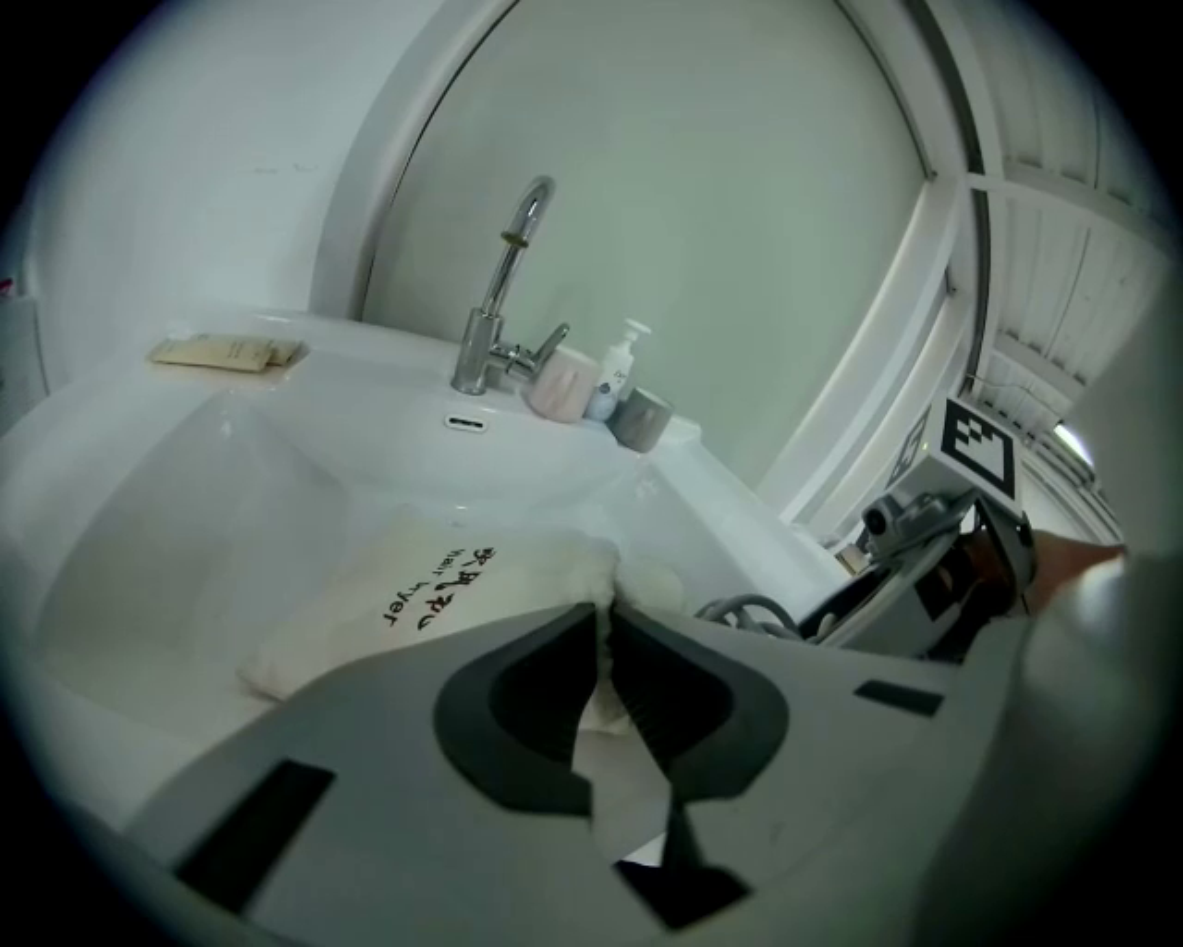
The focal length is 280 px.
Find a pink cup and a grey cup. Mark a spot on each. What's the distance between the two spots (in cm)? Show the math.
Pink cup: pixel (564, 381), depth ≈ 35.3 cm
Grey cup: pixel (644, 420), depth ≈ 44.8 cm
Difference in the image plane ≈ 12.4 cm
Depth difference = 44.8 − 35.3 = 9.5 cm
Straight-line distance = √(difference in the image plane² + depth difference²) = √(12.4² + 9.5²) = 15.6 cm
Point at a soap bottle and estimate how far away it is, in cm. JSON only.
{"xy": [625, 367], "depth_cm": 41.6}
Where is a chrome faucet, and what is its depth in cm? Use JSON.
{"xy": [500, 278], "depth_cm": 27.9}
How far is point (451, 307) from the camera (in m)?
0.438
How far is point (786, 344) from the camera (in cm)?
78.6
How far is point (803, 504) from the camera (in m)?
1.292
